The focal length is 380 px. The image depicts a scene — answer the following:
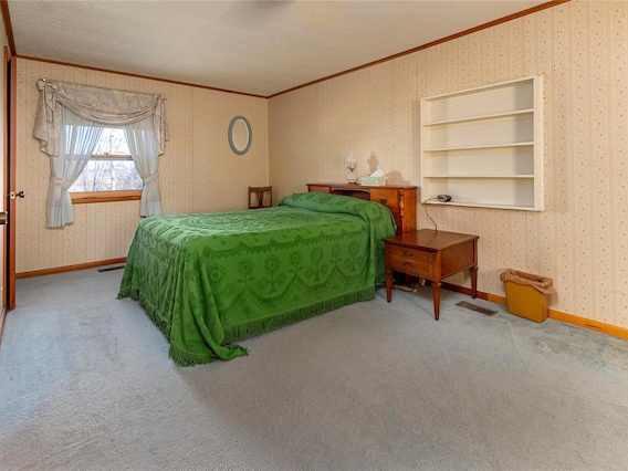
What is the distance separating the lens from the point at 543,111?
2.86 meters

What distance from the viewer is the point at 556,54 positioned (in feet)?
9.14

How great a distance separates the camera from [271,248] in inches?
104

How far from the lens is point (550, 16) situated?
2.80m

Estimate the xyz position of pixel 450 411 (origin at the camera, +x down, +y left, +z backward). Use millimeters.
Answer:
(826, -640, -1762)

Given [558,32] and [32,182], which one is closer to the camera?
[558,32]

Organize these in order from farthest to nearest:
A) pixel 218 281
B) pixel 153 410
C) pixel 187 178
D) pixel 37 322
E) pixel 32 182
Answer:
1. pixel 187 178
2. pixel 32 182
3. pixel 37 322
4. pixel 218 281
5. pixel 153 410

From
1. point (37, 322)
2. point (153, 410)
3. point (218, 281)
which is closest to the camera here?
point (153, 410)

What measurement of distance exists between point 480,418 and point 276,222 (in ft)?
6.65

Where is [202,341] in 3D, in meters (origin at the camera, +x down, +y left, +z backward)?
(0.64, 0.68, -2.31)

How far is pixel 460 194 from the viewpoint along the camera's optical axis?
11.6ft

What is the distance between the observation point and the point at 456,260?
3074 millimetres

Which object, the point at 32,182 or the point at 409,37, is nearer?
the point at 409,37

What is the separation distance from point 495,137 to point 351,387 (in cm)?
247

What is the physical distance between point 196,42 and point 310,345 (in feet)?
9.86

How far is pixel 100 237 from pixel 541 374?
15.6ft

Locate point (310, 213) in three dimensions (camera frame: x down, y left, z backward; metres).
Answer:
(-0.21, 0.04, -3.70)

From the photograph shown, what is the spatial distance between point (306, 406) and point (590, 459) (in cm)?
117

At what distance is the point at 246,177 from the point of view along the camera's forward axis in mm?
5908

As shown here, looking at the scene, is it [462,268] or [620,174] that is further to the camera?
[462,268]

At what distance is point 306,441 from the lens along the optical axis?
5.17 feet

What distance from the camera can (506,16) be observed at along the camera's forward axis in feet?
9.89

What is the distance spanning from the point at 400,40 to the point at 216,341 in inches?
122
